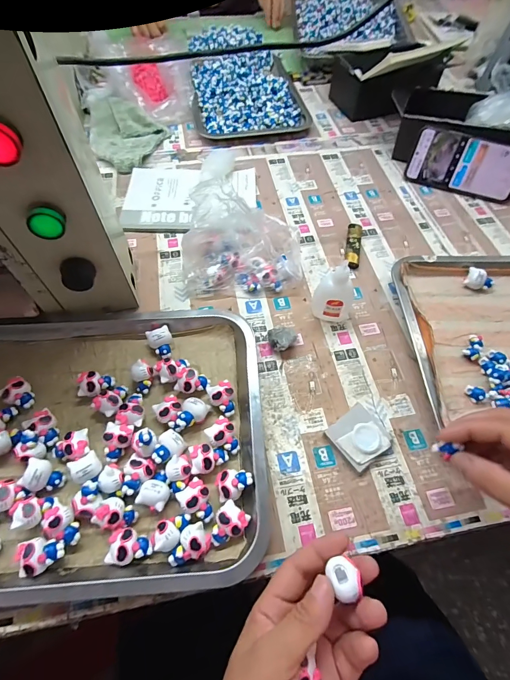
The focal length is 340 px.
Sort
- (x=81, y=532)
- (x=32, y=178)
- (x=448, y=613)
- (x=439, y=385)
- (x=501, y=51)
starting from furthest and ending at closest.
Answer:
1. (x=448, y=613)
2. (x=501, y=51)
3. (x=439, y=385)
4. (x=81, y=532)
5. (x=32, y=178)

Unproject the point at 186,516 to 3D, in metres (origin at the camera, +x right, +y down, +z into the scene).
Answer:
(-0.058, 0.150, 0.290)

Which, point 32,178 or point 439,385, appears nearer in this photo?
point 32,178

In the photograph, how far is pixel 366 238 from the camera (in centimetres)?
49.4

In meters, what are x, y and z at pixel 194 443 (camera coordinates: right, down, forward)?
(-0.060, 0.102, 0.335)

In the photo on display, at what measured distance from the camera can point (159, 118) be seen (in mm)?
604

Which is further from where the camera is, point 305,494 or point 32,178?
point 305,494

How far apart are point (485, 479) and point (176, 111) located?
70.7 cm

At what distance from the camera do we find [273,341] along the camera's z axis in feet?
1.247

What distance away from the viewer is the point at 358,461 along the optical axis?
12.75 inches

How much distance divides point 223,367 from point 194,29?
2.854 ft

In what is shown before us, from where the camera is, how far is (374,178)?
1.841ft

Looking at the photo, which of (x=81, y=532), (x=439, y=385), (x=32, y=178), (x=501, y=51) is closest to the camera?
(x=32, y=178)

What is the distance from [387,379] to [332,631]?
234mm

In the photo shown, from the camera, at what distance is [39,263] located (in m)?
0.334

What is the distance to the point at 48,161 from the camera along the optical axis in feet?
0.830

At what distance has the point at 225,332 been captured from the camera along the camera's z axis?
39.7 cm

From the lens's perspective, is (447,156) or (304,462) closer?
(304,462)

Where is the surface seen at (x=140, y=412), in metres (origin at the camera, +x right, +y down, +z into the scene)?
(-0.111, 0.070, 0.331)

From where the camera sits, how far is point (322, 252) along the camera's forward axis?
477 millimetres

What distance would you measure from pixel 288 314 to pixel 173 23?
80.2cm

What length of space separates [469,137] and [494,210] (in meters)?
0.115

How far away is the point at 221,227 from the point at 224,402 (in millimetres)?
211
